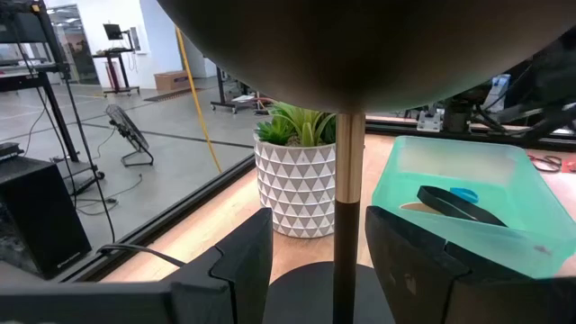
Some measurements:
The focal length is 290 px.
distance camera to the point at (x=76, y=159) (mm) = 2580
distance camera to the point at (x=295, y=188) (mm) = 358
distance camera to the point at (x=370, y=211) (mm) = 101
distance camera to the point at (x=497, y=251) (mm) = 289
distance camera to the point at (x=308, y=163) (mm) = 344
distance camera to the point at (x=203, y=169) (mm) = 2521
